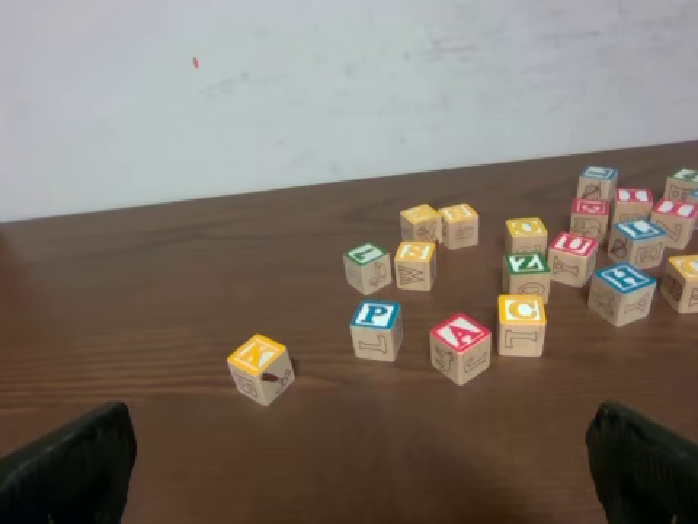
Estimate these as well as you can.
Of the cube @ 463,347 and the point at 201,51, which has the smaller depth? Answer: the cube @ 463,347
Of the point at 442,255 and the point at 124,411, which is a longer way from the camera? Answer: the point at 442,255
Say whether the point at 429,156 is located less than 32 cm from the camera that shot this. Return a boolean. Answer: false
